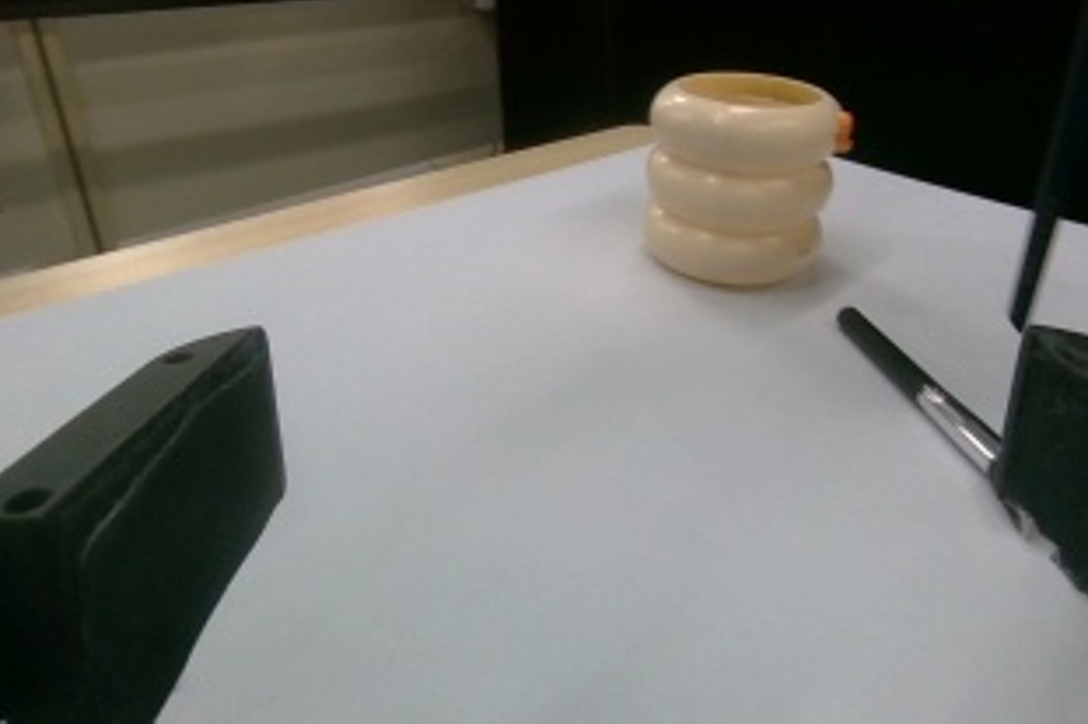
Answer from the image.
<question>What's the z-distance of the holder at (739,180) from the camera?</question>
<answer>38.5 centimeters</answer>
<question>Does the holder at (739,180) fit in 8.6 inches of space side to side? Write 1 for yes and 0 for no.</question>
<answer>1</answer>
